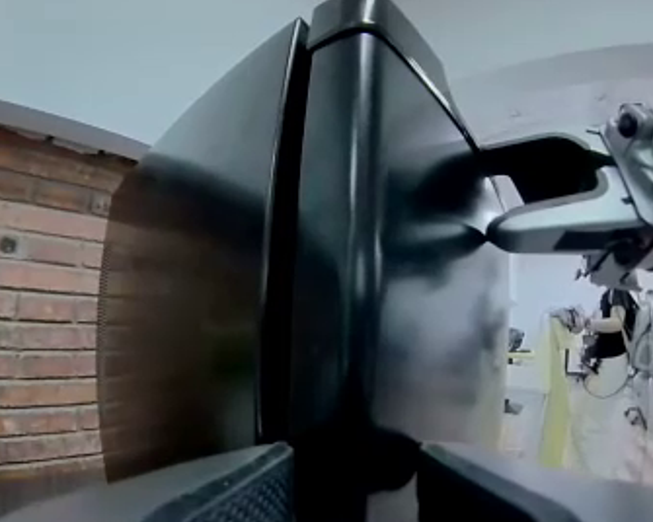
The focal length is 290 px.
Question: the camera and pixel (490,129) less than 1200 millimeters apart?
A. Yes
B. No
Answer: B.

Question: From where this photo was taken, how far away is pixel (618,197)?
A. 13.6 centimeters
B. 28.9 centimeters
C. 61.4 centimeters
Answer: A.

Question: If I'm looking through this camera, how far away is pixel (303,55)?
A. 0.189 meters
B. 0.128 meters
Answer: B.

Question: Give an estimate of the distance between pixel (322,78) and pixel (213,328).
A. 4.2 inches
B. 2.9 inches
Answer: A.

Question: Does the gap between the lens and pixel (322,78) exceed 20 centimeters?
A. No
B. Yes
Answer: A.

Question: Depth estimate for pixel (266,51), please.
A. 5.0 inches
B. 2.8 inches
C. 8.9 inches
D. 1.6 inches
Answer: A.

